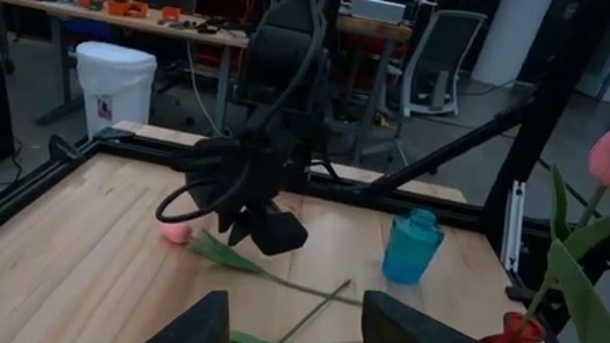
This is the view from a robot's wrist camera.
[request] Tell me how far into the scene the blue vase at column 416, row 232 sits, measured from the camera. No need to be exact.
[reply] Depth: 57 centimeters.
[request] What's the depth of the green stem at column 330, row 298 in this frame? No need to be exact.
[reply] The depth is 55 centimeters.
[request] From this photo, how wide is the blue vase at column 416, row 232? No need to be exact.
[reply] About 6 centimeters.
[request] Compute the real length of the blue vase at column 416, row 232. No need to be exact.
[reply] Estimated 10 centimeters.
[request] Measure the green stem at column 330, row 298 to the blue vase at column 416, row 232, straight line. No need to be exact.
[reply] Approximately 14 centimeters.
